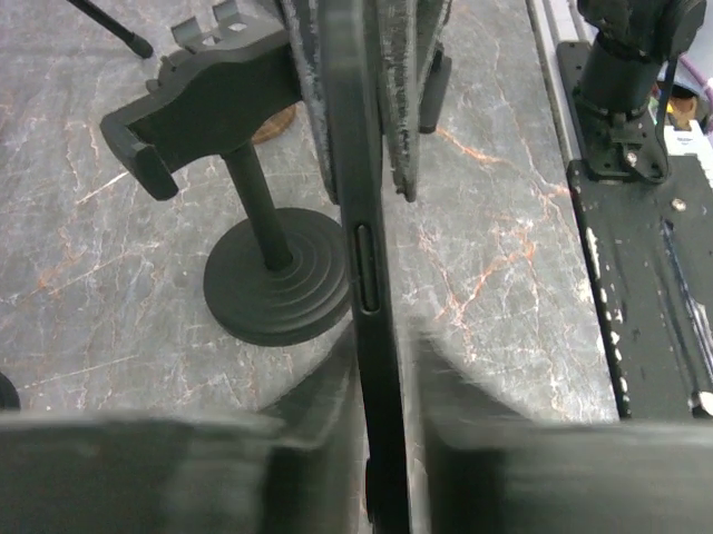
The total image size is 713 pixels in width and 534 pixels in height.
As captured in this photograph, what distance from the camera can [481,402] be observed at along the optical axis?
82 millimetres

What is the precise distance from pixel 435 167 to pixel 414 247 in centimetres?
8.8

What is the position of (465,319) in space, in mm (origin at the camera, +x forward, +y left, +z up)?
(331, -76, -37)

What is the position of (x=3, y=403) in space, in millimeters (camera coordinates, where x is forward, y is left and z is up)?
(311, 214, -83)

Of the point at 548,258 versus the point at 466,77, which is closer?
the point at 548,258

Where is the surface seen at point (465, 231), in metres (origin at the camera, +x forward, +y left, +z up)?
(0.374, -0.086, 0.028)

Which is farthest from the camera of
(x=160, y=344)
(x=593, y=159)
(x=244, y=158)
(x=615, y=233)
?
(x=593, y=159)

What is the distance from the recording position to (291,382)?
316 millimetres

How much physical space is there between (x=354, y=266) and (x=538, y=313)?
0.900 ft

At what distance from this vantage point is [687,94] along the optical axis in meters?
0.439

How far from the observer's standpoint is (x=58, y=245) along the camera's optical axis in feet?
1.296

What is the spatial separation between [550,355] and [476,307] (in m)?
0.059

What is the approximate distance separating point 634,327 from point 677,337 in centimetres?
2.9

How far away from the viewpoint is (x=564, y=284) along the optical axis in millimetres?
340

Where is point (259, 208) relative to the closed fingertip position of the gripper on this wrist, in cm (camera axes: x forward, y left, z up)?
(14.6, 6.9, 5.4)

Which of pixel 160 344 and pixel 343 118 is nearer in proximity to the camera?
pixel 343 118

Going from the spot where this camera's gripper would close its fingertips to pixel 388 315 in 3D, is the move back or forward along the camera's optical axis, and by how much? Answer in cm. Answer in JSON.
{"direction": "back", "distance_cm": 5.7}

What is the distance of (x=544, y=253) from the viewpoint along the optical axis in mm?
356

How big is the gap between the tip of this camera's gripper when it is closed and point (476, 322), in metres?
0.195

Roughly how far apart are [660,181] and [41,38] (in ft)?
2.170

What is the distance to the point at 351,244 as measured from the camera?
0.287ft

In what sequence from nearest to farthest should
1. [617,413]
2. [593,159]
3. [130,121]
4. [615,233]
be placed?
[130,121] → [617,413] → [615,233] → [593,159]

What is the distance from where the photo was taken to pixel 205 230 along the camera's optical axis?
1.287ft

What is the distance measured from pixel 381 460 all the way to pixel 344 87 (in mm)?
68

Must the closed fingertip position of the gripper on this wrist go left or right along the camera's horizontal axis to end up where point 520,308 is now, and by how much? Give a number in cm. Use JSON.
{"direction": "right", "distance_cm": 10.5}

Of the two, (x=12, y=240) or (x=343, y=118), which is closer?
(x=343, y=118)

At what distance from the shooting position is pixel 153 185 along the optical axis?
17.1cm
